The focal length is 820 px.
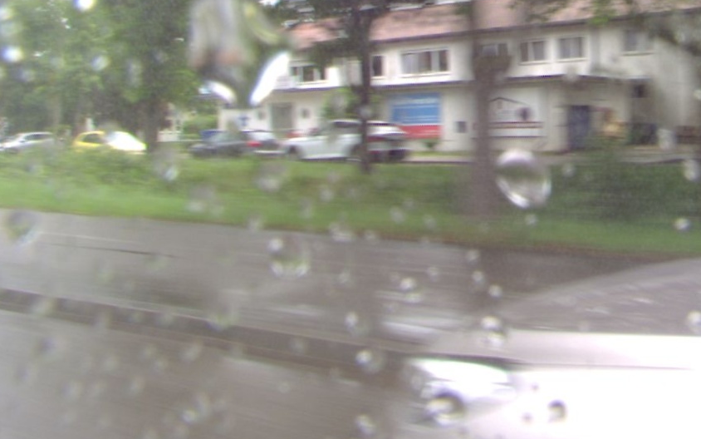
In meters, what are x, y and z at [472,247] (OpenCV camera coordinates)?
(1.39, 0.31, 9.28)

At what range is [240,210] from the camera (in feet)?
42.4

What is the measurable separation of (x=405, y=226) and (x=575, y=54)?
33.1 m

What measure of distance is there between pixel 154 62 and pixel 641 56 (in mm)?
22861

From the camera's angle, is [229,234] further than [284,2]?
No

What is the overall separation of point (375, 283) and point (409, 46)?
1679 inches

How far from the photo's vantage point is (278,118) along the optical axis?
43.6 m

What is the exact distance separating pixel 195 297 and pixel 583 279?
3.42 meters

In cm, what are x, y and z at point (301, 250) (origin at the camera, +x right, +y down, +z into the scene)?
(-53, 33, 968)

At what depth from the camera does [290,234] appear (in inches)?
430

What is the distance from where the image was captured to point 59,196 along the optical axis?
1659 centimetres

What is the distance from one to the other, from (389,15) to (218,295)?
7.68 m

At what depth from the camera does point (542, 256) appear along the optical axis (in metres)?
8.51

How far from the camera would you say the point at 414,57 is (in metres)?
51.5

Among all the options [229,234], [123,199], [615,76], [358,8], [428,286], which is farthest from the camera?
[615,76]

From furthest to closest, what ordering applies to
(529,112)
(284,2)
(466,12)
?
1. (529,112)
2. (284,2)
3. (466,12)

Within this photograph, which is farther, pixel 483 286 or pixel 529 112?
pixel 529 112

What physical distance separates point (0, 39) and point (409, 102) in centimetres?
1667

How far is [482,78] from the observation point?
9.83 m

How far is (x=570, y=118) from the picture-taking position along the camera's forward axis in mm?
33302

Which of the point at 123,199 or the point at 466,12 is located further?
the point at 123,199

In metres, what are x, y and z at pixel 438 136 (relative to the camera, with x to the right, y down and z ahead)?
(4.10, -3.62, 37.35)

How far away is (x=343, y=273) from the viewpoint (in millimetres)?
8206
